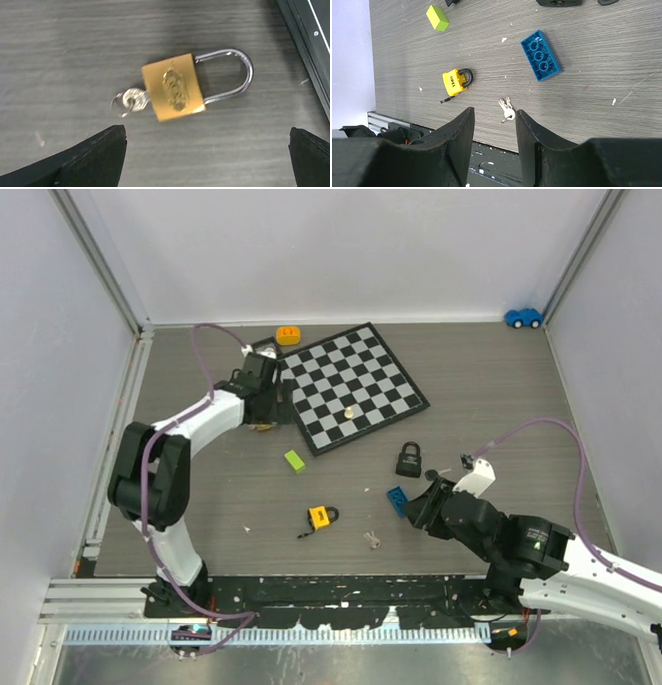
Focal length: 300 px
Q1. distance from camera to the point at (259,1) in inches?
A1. 7in

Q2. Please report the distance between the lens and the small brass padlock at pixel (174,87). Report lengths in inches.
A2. 7in

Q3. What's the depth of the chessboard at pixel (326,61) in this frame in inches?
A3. 6in

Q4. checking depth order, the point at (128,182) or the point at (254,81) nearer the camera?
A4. the point at (254,81)

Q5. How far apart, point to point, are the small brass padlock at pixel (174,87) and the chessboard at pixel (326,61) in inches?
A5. 4in

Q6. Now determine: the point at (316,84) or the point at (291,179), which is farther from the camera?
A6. the point at (291,179)

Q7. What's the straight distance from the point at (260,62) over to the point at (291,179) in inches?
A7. 3in

